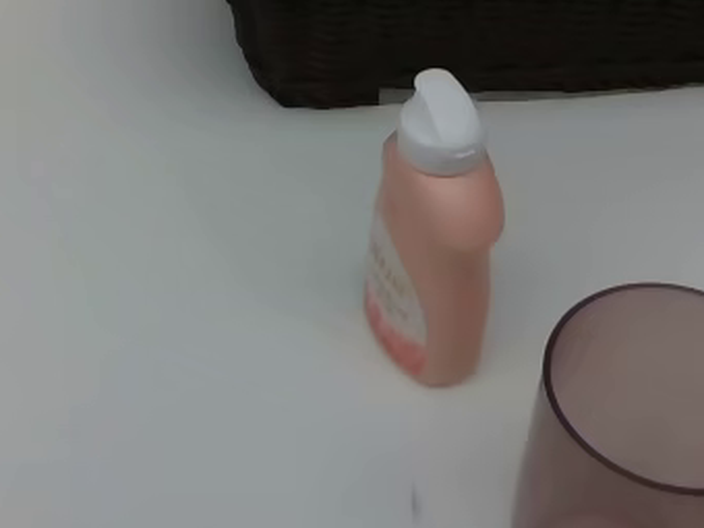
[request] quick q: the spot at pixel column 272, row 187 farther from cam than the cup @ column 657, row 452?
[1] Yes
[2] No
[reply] 1
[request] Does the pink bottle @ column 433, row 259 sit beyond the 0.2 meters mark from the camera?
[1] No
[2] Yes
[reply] 2
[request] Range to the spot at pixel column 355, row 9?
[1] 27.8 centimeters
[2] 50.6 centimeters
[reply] 2
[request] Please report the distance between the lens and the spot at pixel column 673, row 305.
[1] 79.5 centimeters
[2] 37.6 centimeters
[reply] 2
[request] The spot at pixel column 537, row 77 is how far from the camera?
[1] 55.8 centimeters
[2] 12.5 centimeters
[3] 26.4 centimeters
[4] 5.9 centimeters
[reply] 1
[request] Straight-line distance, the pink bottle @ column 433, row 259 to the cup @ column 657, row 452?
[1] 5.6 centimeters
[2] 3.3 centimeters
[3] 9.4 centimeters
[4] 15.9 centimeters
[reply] 3
